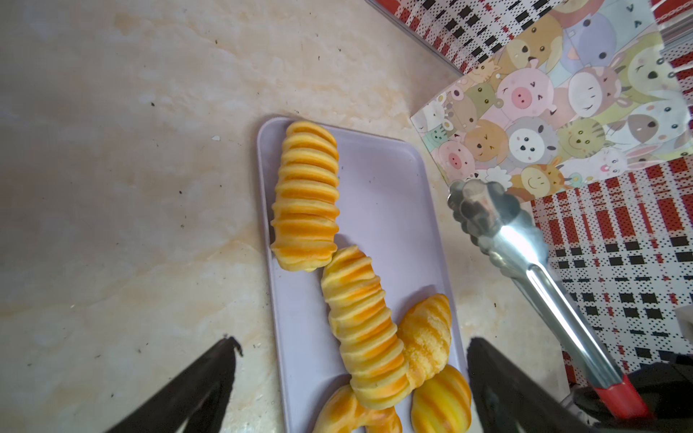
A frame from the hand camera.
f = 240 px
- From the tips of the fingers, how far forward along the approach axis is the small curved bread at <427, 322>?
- about 0.145 m
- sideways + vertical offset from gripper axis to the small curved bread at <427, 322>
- 0.093 m right, 0.152 m down
